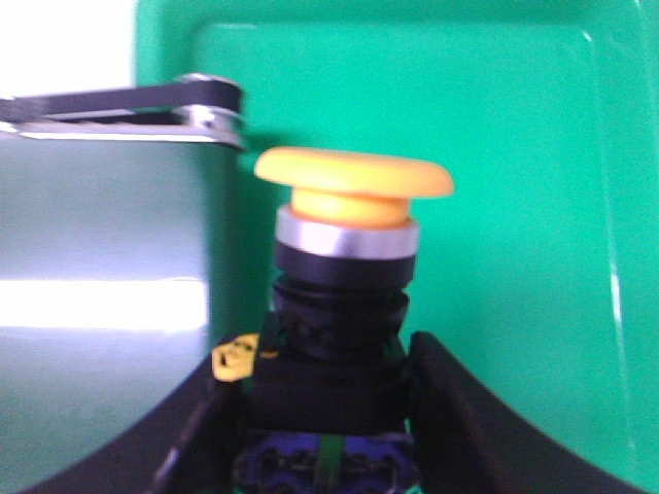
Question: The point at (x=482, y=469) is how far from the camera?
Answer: ~6.6 centimetres.

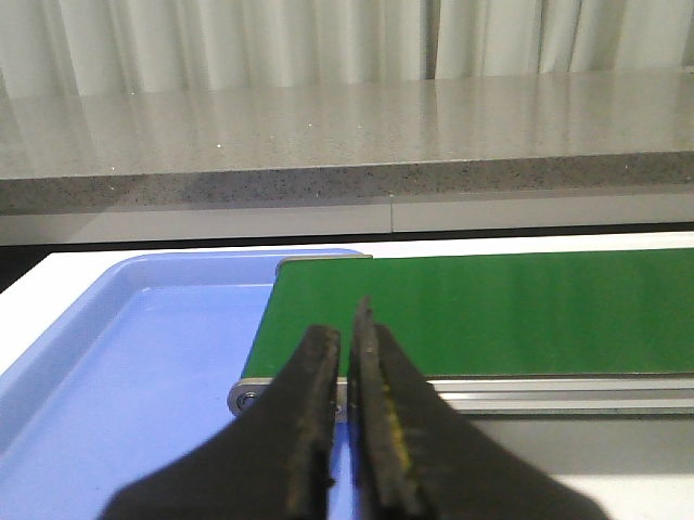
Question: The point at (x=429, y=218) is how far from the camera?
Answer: ~61.7 centimetres.

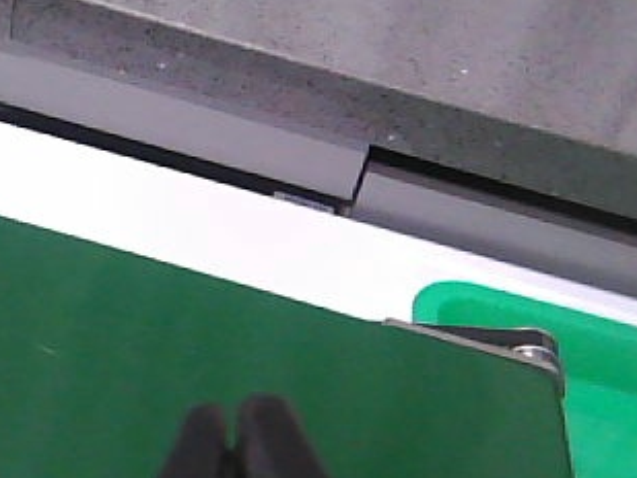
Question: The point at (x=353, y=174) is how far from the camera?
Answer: ~61.2 centimetres.

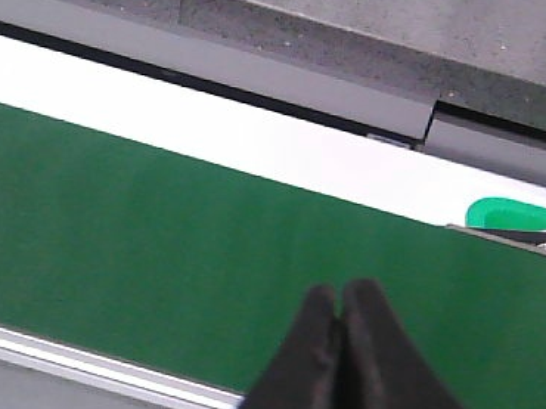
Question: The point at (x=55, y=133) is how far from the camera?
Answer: ~43.1 centimetres.

